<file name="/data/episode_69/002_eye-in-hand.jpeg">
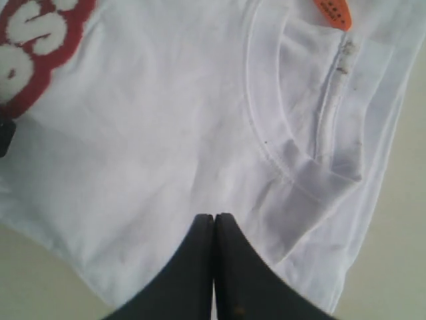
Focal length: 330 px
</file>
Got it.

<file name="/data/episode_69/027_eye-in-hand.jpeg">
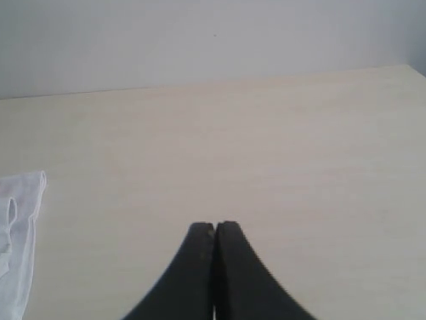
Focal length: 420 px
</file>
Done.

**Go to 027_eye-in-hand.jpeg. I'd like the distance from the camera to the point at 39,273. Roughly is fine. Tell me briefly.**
Approximately 378 millimeters.

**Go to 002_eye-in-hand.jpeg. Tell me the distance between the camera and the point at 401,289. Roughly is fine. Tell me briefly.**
Somewhere near 189 millimeters.

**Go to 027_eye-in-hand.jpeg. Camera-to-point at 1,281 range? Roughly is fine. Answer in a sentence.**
It's 372 millimeters away.

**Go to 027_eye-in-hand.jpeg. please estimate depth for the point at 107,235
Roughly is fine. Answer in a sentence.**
That's 412 millimeters.

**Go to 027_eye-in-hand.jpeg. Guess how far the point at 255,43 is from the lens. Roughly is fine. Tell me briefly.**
Close to 660 millimeters.

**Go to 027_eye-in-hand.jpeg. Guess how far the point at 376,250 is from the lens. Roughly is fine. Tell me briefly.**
385 millimeters from the camera.

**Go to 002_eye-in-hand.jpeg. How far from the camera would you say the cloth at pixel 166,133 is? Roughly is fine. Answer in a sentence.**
I'd say 225 millimeters.

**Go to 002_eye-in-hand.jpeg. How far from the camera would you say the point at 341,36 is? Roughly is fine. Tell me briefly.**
Looks like 208 millimeters.

